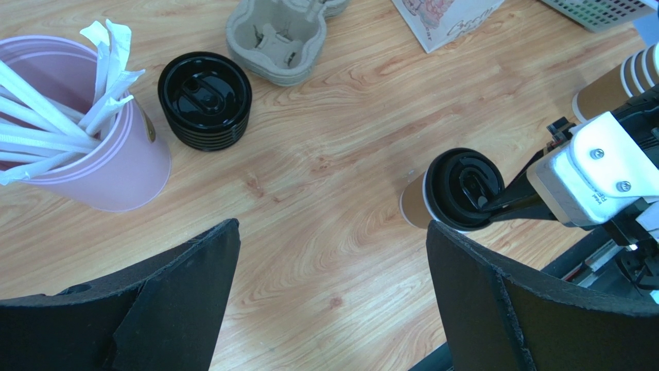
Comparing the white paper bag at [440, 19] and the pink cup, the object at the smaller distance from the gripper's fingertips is the pink cup.
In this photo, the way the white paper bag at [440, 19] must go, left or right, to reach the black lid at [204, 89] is left.
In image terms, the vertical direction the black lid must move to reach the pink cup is down.
